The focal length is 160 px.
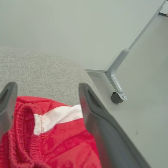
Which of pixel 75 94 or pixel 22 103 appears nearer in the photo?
pixel 22 103

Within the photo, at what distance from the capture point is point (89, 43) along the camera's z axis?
2.461 ft

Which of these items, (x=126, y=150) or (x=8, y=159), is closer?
(x=126, y=150)

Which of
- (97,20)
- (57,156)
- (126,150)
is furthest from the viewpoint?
(97,20)

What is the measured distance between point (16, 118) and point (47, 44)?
21.38 inches

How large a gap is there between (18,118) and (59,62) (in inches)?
8.72

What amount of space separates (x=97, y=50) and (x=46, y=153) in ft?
2.251

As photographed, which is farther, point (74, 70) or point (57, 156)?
point (74, 70)

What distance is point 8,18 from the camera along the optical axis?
19.79 inches

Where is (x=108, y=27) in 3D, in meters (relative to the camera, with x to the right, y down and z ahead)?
(0.105, -0.249, 0.723)

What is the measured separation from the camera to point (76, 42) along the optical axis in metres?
0.713

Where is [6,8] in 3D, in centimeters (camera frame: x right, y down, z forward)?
(-25.8, -26.1, 47.6)

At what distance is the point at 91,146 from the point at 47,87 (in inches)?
4.86

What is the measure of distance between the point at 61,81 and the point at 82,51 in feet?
1.583

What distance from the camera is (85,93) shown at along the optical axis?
100 millimetres

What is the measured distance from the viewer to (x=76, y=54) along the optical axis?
2.534 ft

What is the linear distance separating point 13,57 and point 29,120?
17.6cm

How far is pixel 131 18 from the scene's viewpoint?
0.736 m

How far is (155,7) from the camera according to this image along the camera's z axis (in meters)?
0.737

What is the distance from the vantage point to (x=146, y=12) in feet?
2.430

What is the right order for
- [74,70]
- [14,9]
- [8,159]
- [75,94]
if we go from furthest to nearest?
[14,9] > [74,70] > [75,94] > [8,159]

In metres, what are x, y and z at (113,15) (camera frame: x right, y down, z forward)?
(0.122, -0.285, 0.684)

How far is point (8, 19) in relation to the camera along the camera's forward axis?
0.507m
